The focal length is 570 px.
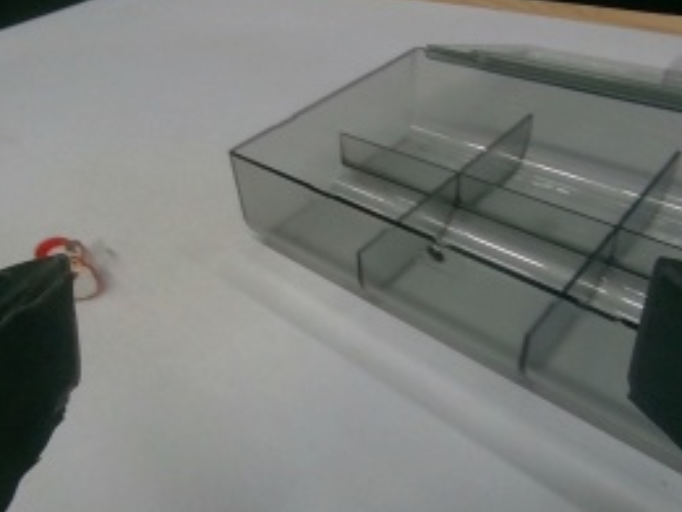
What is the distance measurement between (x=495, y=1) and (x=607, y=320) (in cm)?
46.2

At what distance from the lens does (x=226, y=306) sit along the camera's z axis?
0.210 m

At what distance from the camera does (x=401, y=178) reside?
247mm

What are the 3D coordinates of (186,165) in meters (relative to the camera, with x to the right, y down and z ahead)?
(-0.081, -0.047, 0.291)

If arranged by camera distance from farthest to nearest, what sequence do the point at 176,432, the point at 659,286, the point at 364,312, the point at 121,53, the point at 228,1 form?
the point at 228,1, the point at 121,53, the point at 364,312, the point at 176,432, the point at 659,286

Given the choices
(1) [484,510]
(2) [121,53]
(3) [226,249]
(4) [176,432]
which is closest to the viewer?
(1) [484,510]

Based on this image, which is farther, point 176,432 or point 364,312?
point 364,312

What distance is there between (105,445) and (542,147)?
0.697 feet

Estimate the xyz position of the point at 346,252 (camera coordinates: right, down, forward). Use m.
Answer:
(0.001, -0.001, 0.194)

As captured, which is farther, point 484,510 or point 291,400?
point 291,400

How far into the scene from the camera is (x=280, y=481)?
156 millimetres

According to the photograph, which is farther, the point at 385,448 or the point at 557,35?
the point at 557,35

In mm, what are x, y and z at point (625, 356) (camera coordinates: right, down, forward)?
(66, 23, 138)

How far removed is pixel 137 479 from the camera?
0.518 ft

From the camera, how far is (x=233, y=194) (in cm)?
26.8

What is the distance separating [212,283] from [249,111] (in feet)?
0.502

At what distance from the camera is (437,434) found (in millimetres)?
166

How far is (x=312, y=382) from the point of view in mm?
181

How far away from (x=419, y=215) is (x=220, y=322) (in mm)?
82

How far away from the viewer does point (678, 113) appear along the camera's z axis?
0.217 m

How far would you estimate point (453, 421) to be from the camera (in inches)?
6.63

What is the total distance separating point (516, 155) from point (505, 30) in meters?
0.194

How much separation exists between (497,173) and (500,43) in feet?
0.592
